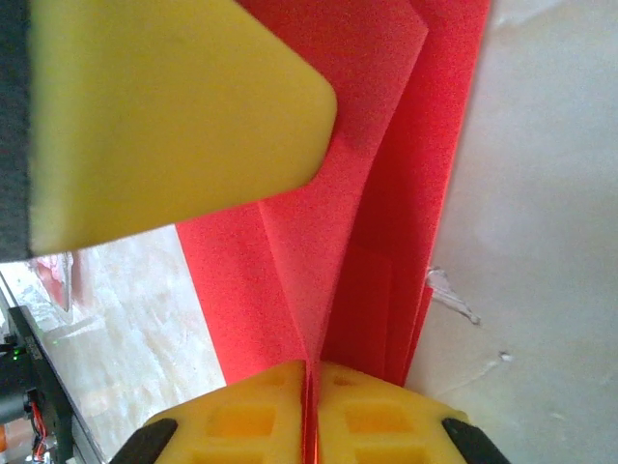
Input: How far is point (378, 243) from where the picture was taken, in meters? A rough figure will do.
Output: 0.08
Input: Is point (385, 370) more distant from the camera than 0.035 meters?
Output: yes
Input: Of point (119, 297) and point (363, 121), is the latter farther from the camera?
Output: no
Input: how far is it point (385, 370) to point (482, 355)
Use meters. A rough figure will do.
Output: 0.02
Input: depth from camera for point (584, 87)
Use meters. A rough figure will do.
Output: 0.05
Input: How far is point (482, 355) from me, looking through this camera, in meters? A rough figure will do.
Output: 0.07
